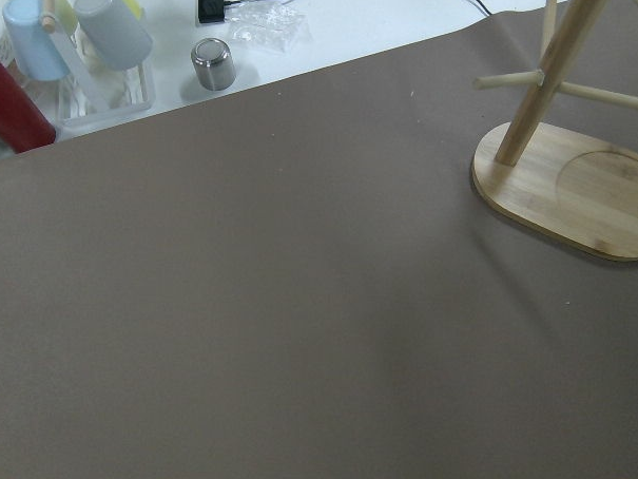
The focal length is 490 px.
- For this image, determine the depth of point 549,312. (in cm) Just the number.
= 47.1
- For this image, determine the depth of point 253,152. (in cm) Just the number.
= 56.8
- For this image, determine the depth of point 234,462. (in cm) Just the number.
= 42.4
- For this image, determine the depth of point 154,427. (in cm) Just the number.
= 44.0
